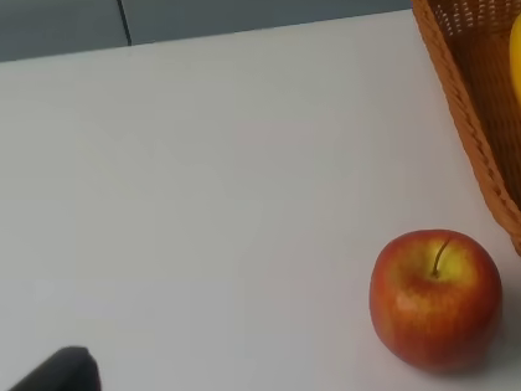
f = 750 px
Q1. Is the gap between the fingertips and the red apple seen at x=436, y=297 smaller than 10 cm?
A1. no

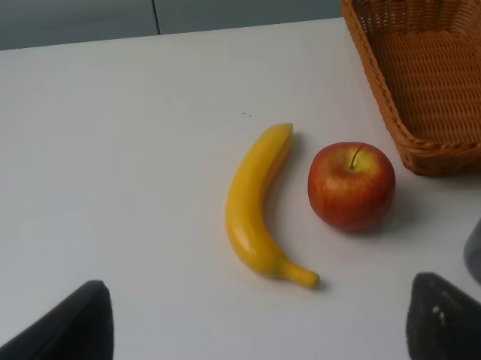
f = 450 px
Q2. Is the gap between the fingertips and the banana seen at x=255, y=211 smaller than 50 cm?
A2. yes

